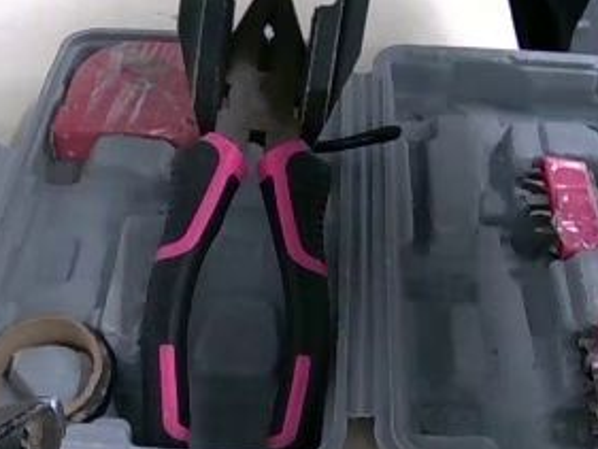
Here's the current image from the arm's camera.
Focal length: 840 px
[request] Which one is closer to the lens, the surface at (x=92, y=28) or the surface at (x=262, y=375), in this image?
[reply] the surface at (x=262, y=375)
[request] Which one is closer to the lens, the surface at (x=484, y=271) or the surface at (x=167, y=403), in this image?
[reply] the surface at (x=167, y=403)
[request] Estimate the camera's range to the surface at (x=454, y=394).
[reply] about 24.5 cm
